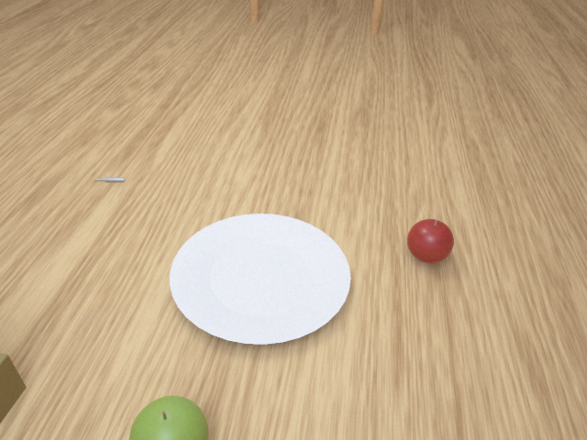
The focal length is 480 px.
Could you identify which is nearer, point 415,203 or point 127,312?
point 127,312

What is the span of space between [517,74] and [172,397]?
1.229m

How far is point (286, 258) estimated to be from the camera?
68.6 centimetres

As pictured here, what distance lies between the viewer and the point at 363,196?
0.818 meters

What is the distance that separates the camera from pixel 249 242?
0.708 metres

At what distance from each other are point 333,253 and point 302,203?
5.61 inches

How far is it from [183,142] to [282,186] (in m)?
0.237

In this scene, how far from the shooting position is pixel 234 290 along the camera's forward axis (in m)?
0.634

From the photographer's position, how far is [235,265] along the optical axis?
26.37 inches

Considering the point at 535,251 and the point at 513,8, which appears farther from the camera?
the point at 513,8

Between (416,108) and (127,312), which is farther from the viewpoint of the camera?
(416,108)

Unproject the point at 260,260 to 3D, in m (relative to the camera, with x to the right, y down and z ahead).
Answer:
(-0.048, 0.058, 0.679)

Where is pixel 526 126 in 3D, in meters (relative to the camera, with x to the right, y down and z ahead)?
(0.513, -0.205, 1.047)

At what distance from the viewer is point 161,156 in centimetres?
88.6

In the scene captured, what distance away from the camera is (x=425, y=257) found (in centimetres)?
66.9

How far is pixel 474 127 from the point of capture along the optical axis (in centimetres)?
103.2

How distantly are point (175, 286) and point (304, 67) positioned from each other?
81.7 centimetres
